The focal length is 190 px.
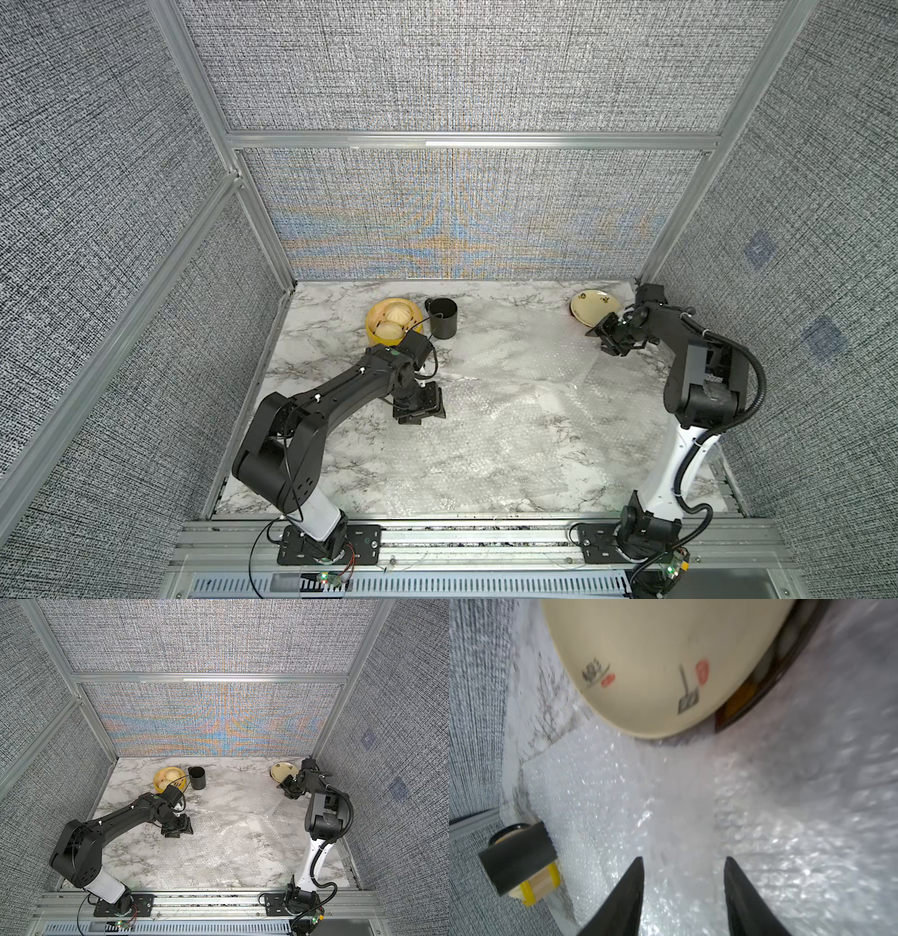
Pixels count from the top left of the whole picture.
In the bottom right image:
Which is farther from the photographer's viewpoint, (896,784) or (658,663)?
(658,663)

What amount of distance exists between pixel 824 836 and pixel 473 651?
0.43 meters

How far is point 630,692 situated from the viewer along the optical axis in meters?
0.12

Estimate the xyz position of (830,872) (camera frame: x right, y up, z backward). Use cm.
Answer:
(8.3, -5.2, -9.6)

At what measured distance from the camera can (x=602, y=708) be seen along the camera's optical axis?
0.401 ft

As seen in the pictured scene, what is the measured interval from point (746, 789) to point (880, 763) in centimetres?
5.8

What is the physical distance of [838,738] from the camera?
78 millimetres

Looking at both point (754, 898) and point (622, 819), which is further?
point (622, 819)

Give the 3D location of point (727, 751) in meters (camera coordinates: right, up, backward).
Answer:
(0.033, 0.009, -0.111)

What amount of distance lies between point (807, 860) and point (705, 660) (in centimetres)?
11.2

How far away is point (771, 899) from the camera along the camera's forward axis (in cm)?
12.3

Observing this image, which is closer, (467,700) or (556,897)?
(467,700)

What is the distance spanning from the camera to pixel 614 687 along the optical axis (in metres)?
0.12

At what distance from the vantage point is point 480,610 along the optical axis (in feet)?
0.76

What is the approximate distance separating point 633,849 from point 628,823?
3.1 centimetres

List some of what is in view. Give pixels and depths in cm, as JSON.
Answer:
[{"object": "basket", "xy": [538, 886], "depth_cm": 43.4}, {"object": "cream plate", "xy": [655, 657], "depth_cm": 10.7}]

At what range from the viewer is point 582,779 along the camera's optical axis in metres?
0.24

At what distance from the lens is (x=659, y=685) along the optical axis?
105 millimetres
